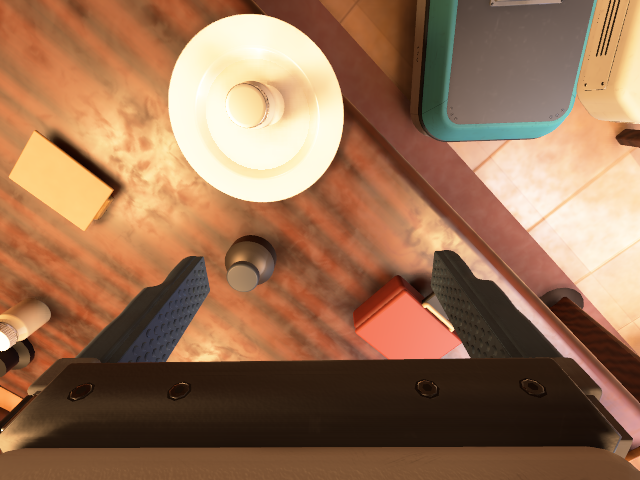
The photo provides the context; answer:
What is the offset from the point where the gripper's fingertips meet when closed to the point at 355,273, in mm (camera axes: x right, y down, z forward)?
(66, 46, 442)

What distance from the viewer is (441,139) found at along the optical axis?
41.03 inches

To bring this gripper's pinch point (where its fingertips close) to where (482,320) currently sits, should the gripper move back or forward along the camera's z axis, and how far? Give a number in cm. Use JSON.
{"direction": "back", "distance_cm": 5.5}

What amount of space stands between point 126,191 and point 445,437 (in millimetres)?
621

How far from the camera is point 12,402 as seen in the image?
752mm

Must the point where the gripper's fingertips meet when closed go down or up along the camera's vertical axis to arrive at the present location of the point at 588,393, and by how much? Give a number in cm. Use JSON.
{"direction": "down", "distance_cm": 2.1}

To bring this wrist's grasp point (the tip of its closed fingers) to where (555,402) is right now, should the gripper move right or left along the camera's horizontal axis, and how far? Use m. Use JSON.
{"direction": "right", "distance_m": 0.045}

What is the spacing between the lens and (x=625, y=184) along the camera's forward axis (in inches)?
50.39

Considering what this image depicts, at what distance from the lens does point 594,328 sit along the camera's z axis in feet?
4.097

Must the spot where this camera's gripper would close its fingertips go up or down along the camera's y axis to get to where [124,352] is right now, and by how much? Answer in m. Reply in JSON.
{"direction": "down", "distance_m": 0.018}

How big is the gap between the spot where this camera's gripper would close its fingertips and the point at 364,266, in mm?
445

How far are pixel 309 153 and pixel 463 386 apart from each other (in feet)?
1.558

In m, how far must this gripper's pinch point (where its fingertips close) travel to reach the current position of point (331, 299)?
0.475

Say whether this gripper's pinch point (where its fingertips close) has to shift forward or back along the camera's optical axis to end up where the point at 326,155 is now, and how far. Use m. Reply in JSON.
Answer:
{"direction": "forward", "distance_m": 0.345}

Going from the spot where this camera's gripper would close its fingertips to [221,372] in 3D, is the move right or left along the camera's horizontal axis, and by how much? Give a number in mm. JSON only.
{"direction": "left", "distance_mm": 21}

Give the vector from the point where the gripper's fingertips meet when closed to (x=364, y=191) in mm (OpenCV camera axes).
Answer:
(74, -96, 383)

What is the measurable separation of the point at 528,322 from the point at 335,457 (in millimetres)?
81

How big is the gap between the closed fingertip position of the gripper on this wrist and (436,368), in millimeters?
96

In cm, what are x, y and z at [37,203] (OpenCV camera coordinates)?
(-48.8, -6.3, 57.0)

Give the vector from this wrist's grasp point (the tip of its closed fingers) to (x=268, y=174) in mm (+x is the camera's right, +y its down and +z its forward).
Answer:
(-82, -120, 365)
